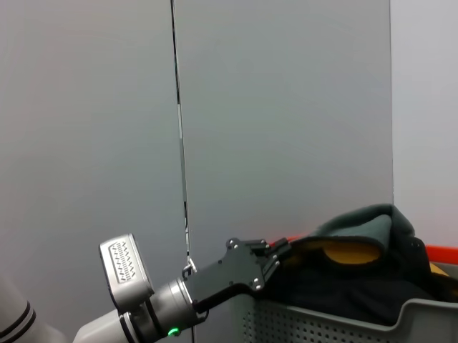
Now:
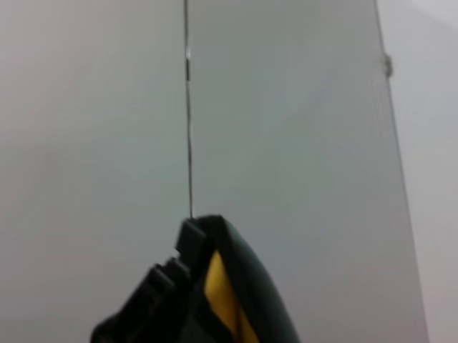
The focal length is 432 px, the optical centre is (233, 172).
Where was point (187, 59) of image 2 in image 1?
out of view
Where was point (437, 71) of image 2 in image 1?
out of view
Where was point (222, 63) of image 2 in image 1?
out of view
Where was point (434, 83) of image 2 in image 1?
out of view
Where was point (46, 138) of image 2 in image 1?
out of view
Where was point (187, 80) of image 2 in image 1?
out of view
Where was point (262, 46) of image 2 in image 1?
out of view
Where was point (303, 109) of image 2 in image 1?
out of view
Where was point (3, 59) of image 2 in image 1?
out of view
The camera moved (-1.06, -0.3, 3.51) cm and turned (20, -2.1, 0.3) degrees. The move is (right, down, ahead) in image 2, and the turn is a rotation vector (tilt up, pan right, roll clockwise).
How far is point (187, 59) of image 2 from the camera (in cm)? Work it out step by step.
Same point in image 1: out of view, so can't triangulate
Estimated depth ≈ 67.9 cm
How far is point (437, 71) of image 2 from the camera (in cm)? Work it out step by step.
Same point in image 1: out of view, so can't triangulate
Estimated depth ≈ 73.2 cm
